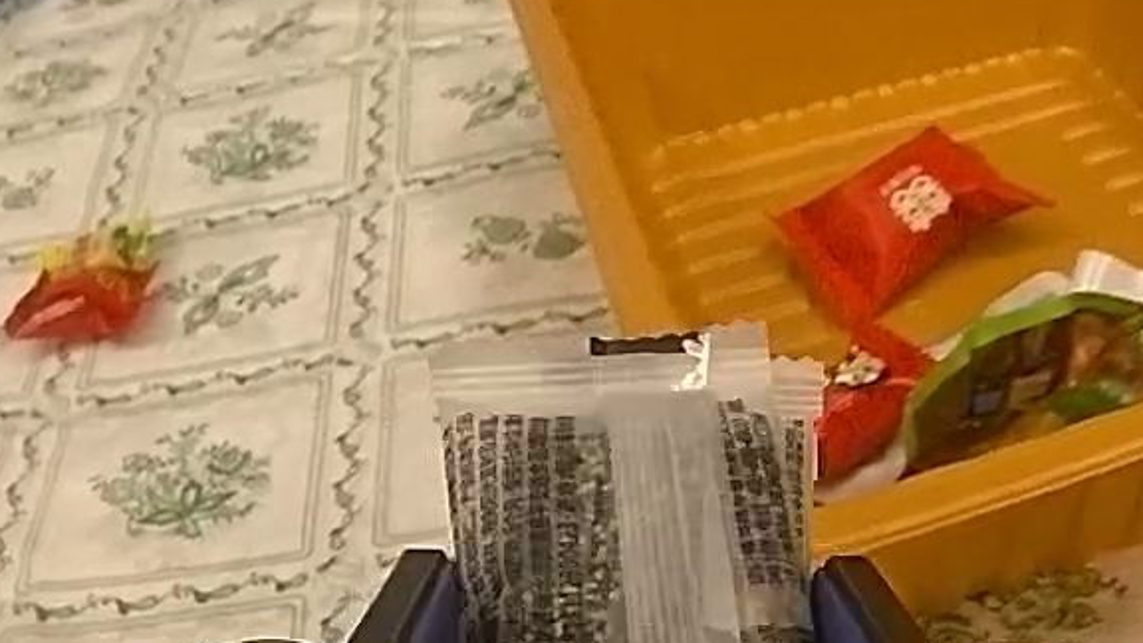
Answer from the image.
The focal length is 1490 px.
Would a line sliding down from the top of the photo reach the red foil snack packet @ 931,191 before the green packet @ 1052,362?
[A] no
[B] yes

B

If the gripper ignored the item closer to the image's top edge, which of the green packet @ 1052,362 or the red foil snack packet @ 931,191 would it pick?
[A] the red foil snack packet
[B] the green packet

B

